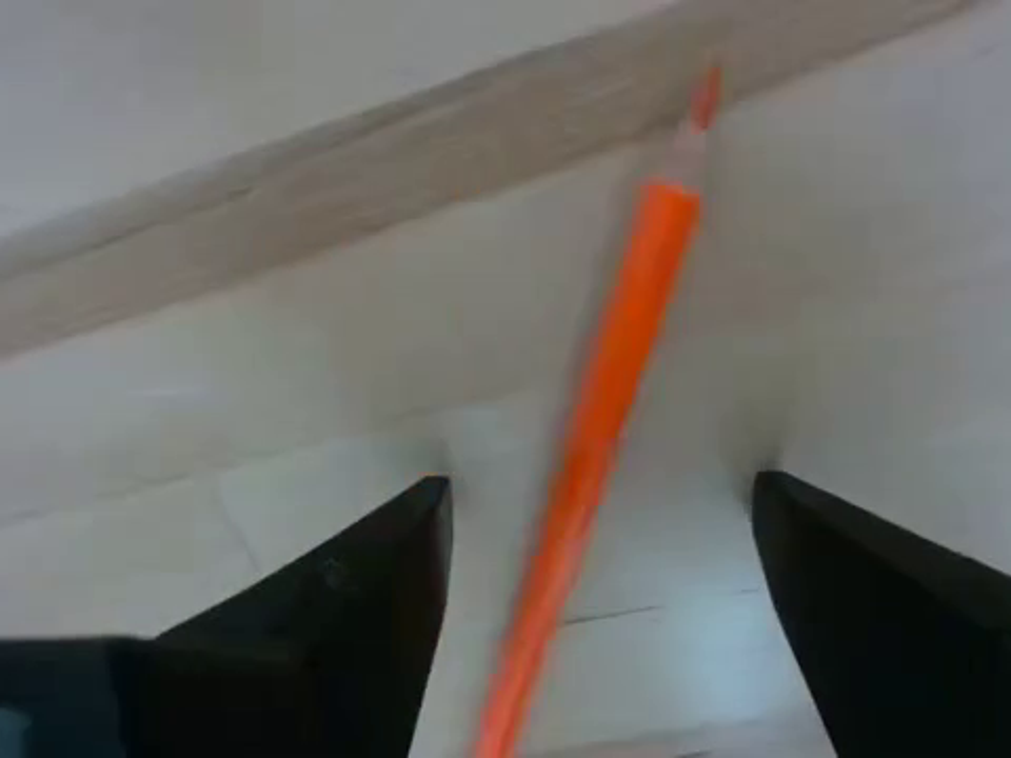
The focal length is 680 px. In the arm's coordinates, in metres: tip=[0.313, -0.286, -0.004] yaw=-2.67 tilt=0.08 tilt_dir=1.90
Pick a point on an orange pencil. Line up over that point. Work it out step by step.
Orange pencil: at (607, 401)
Spot straight below the gripper: (600, 503)
Gap right in the image ≈ 0.001 m
Gap up in the image ≈ 0.019 m
Image right, in the arm's axes = (cos(yaw), sin(yaw)) = (cos(-2.67), sin(-2.67)) = (-0.891, -0.454)
Image up, in the arm's axes = (-sin(yaw), cos(yaw)) = (0.454, -0.891)
Move = gap right × image right + gap up × image up = 0.001 × (-0.891, -0.454) + 0.019 × (0.454, -0.891) = (0.008, -0.017) m
Target = tip + move = (0.313, -0.286) + (0.008, -0.017) = (0.321, -0.303) m
Distance to move = √(0.008² + (-0.017)²) = 0.019 m
Lined up before moving (within 0.02 m)? 0.019 < 0.02, so yes
